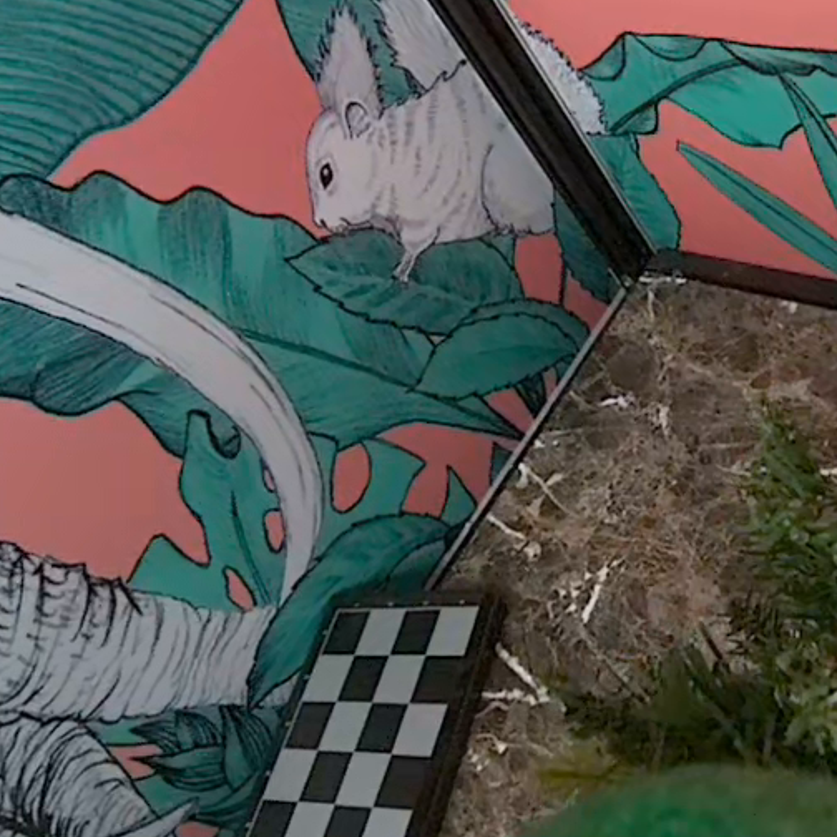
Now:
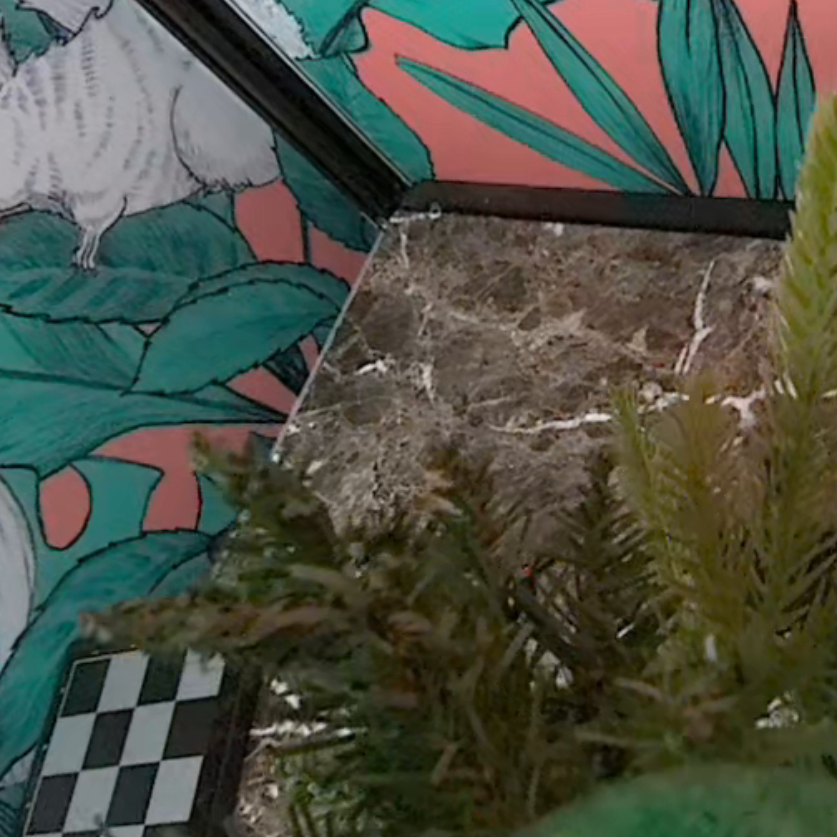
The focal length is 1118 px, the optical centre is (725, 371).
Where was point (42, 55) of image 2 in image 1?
[401, 105]
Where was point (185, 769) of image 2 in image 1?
[430, 713]
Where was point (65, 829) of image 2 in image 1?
[320, 748]
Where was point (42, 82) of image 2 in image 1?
[397, 126]
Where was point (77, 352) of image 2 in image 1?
[382, 350]
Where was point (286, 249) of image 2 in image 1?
[546, 291]
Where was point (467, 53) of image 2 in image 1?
[744, 149]
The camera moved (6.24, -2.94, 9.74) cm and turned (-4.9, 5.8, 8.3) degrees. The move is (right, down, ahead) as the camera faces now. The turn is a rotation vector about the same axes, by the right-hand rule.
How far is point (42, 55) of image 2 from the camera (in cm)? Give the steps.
Match in image 1: (401, 105)
Lens distortion: small, but non-square pixels can throw off triangulation
Depth ≈ 65.6 cm
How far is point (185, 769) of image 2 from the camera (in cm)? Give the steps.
Match in image 1: (430, 713)
Lens distortion: small, but non-square pixels can throw off triangulation
Depth ≈ 61.5 cm
